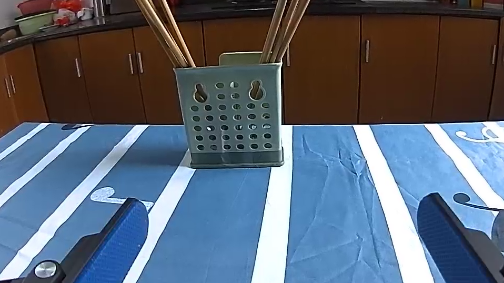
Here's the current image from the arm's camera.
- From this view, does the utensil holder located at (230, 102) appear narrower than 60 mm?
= nope
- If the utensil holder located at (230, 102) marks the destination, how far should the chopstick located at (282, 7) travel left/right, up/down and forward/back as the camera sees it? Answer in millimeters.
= 66 left, 104 down, 57 forward
